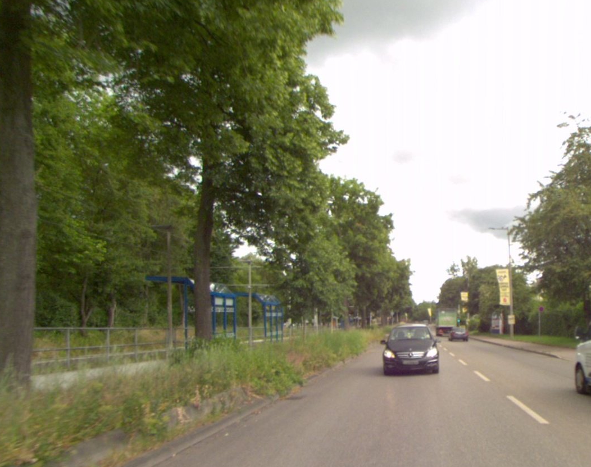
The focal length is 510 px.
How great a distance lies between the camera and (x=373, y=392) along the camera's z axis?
39.8 feet

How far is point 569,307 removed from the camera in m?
36.5

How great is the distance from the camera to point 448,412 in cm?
864

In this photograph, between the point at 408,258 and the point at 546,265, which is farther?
the point at 408,258

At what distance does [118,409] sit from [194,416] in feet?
6.04

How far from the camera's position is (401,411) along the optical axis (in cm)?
905

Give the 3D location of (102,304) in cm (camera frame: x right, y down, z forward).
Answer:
(-1324, 537, 4035)

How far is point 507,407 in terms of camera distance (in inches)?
344

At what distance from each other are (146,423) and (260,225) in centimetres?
892

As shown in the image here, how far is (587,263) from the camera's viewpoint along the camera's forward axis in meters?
25.7

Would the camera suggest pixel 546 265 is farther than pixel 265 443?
Yes

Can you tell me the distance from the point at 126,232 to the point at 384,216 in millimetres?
18144

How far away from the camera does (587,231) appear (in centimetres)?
2739

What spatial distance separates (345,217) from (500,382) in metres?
32.0

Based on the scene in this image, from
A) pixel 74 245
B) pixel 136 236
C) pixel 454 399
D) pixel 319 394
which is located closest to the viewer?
pixel 454 399

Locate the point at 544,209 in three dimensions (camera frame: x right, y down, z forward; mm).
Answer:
(14259, -1579, 27650)

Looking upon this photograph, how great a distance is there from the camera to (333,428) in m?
8.09

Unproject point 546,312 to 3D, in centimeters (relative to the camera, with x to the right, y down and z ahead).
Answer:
(2439, 723, 4540)

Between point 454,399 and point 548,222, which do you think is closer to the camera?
point 454,399

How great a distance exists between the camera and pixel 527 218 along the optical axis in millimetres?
32656

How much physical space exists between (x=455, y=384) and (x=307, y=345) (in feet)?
27.5

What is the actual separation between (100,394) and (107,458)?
868 mm

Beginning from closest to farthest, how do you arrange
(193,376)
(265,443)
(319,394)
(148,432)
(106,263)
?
(148,432), (265,443), (193,376), (319,394), (106,263)
